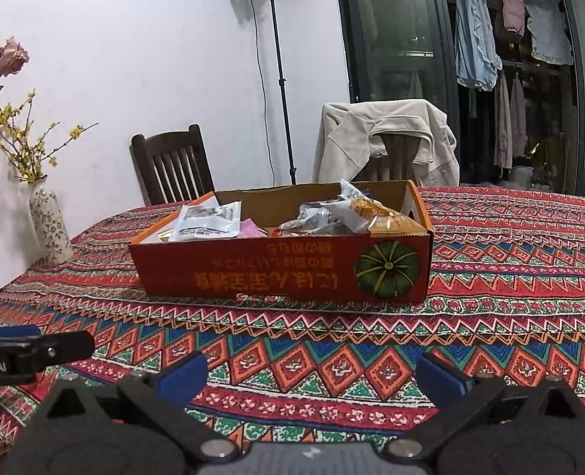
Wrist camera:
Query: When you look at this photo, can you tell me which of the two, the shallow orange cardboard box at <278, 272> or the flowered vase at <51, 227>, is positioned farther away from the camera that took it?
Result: the flowered vase
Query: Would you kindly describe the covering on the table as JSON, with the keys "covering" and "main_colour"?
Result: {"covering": "patterned tablecloth", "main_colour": "red"}
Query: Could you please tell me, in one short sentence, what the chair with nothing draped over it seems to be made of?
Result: It seems to be made of dark wood.
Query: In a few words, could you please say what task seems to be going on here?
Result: Possibly picking or placing packaged items
